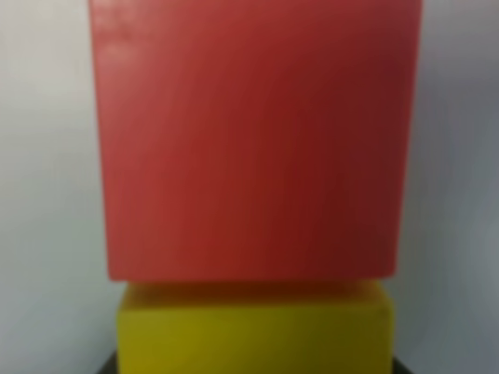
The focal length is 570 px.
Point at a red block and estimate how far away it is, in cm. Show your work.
Location: (254, 116)
Endpoints: (101, 140), (407, 140)
Size in pixels = 407 - 101 = 306 px
True size ≈ 4.5 cm
Distance from the camera = focal length · true size / size in pixels = 570 · 4.5 / 306 = 8.4 cm
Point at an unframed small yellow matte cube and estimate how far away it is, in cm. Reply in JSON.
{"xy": [227, 365], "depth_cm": 9.6}
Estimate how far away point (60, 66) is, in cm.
11.8
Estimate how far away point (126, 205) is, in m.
0.085
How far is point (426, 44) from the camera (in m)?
0.123
